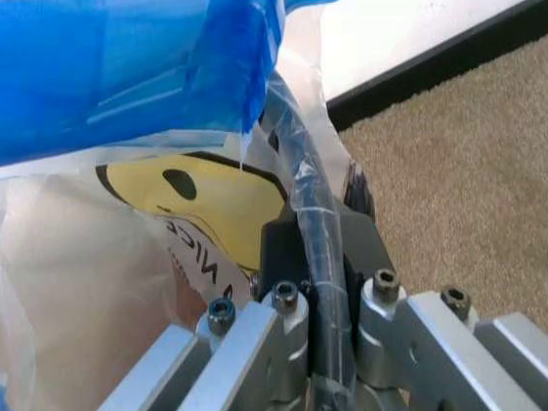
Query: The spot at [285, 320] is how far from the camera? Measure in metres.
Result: roughly 0.086 m
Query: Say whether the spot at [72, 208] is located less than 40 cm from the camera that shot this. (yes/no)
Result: yes
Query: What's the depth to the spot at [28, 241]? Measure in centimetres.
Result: roughly 17.1 cm
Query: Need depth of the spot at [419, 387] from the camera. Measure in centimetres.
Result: roughly 7.7 cm
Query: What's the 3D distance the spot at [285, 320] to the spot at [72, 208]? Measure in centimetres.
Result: roughly 14.3 cm
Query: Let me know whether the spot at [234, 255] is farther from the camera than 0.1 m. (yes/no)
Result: yes
